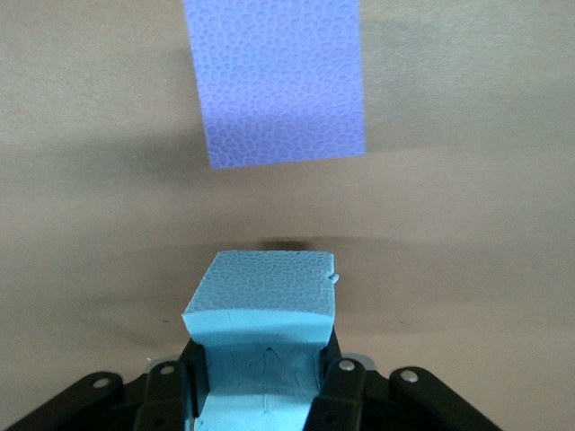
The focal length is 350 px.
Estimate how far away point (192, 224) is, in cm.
19.5
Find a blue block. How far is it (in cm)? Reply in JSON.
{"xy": [265, 301], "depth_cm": 14.0}
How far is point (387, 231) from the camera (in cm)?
19.1
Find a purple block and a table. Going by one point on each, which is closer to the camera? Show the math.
Purple block: at (274, 81), depth ≈ 14.4 cm
Table: at (467, 224), depth ≈ 18.7 cm
Depths: 14.4 < 18.7
Answer: purple block
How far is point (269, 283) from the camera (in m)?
0.152
